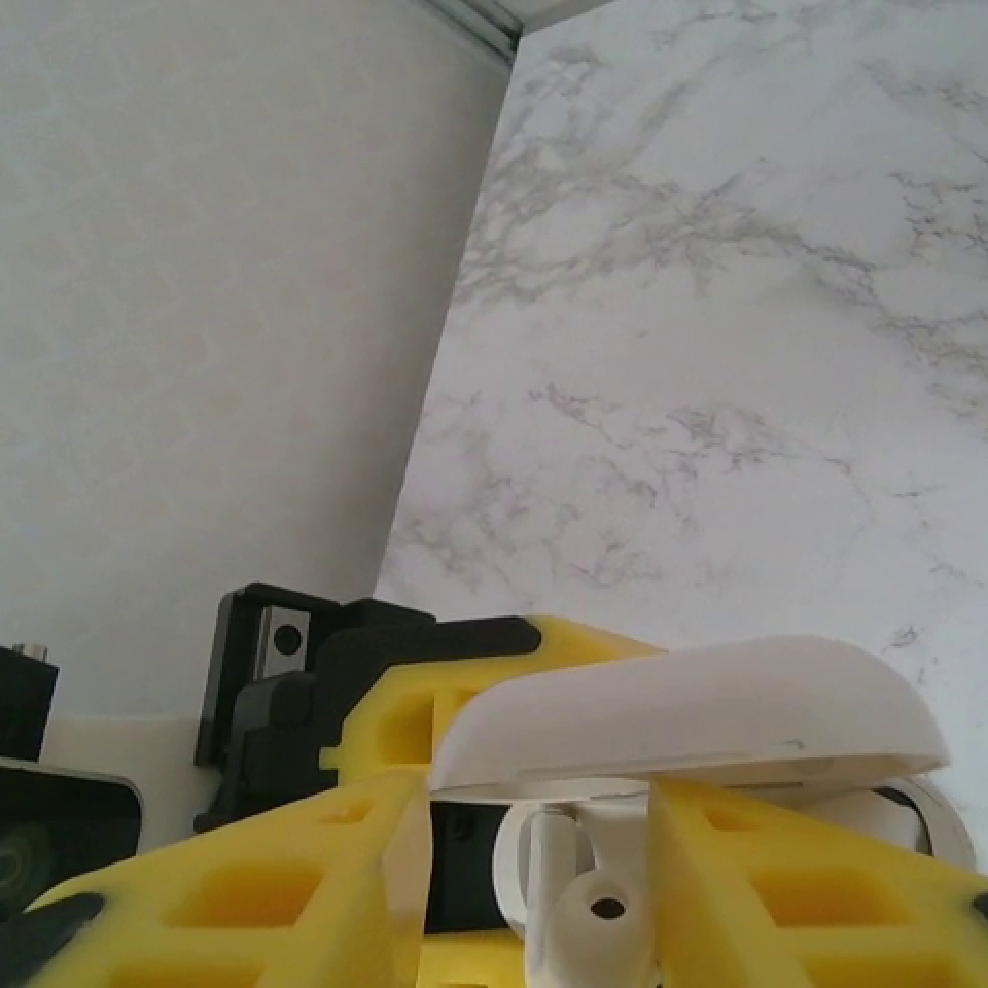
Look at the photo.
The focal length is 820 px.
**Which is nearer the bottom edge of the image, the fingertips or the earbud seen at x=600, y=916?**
The earbud seen at x=600, y=916.

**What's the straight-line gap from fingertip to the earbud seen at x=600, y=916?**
~1.5 centimeters.

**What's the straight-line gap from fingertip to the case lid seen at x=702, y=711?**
~2.4 centimeters.

